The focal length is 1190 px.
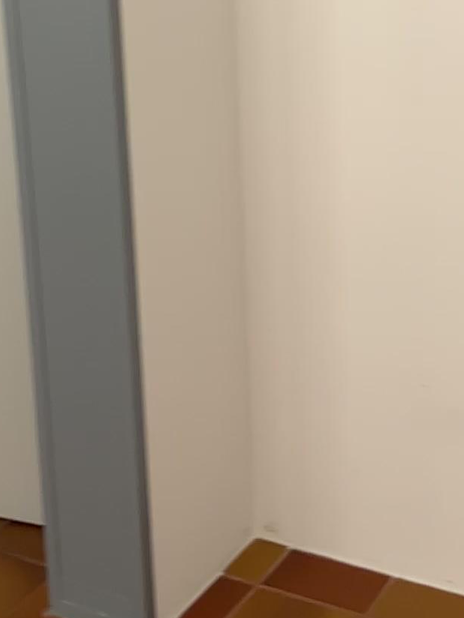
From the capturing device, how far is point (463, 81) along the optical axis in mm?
2117

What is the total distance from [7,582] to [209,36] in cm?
132

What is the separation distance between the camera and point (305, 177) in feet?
7.73

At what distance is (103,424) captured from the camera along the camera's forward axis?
91.3 inches

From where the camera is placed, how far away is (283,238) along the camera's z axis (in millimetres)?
2430

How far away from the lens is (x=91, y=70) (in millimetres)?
2074

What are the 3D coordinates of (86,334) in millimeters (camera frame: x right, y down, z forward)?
(-267, 45, 2268)

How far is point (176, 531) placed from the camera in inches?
101

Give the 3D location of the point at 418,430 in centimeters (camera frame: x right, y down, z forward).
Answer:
(37, 24, 243)

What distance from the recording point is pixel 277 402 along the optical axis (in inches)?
101

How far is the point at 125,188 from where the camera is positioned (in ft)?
7.17

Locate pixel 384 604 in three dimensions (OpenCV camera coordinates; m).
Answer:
(0.31, 0.59, 2.49)

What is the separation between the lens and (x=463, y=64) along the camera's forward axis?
2105 mm
